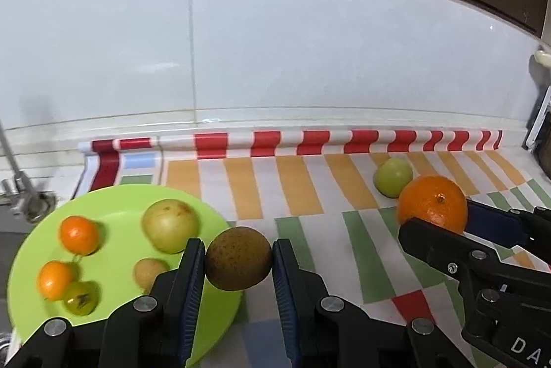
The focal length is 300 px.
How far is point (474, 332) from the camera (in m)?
0.06
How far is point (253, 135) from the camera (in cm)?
37.6
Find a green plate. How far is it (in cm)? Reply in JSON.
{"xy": [116, 205], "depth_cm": 30.7}
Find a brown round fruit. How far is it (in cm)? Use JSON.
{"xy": [238, 258], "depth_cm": 10.9}
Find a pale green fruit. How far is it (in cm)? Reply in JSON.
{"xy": [169, 225], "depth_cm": 24.7}
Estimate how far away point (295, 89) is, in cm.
37.4
